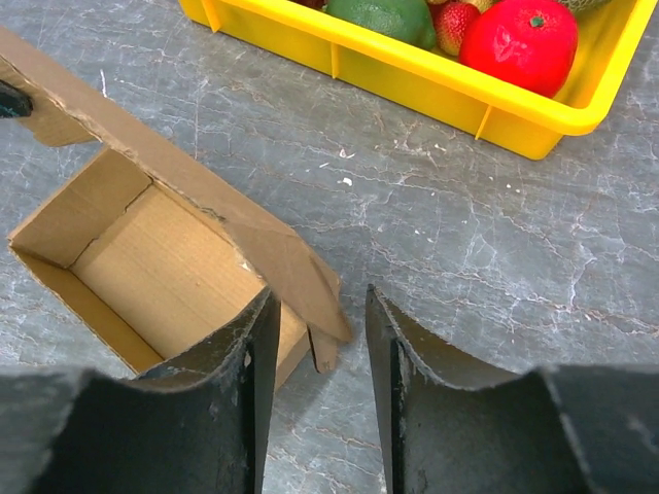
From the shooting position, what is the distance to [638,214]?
0.276 m

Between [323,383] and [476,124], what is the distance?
0.211 m

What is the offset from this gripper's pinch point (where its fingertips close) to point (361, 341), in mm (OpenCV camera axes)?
(24, 41, 106)

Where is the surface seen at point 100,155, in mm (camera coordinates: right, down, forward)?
(-148, -60, 261)

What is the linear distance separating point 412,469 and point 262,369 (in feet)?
0.163

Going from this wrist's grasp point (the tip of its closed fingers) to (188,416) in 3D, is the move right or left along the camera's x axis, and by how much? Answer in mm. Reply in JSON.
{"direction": "left", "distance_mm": 16}

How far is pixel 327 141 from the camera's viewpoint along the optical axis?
1.036ft

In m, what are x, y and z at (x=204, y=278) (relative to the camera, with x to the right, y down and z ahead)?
(-0.085, 0.021, 0.278)

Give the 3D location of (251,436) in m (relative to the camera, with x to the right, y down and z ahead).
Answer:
(-0.018, 0.046, 0.097)

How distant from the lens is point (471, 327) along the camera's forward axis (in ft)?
0.834

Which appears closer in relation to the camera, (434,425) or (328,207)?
(434,425)

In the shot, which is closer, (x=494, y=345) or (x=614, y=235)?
(x=494, y=345)

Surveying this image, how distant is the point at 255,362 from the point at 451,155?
0.251 m

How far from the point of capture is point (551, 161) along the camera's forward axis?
11.69 inches

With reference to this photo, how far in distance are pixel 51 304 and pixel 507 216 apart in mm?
325

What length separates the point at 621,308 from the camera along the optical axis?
0.253 m

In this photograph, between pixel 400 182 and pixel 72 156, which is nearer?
pixel 400 182

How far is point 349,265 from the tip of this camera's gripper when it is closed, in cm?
12.8

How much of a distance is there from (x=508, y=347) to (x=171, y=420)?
0.243 m

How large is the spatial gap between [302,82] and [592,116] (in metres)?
0.216

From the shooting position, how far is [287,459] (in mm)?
232

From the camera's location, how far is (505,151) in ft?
0.991

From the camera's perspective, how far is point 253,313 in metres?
0.116

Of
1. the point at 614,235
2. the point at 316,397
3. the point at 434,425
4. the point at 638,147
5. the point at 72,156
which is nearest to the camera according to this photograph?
the point at 434,425

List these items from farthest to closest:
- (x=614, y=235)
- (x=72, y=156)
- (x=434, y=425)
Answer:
1. (x=72, y=156)
2. (x=614, y=235)
3. (x=434, y=425)

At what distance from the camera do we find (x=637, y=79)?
0.320 meters

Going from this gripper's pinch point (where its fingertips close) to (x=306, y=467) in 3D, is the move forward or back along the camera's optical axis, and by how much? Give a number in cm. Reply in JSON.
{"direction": "forward", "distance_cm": 8.1}
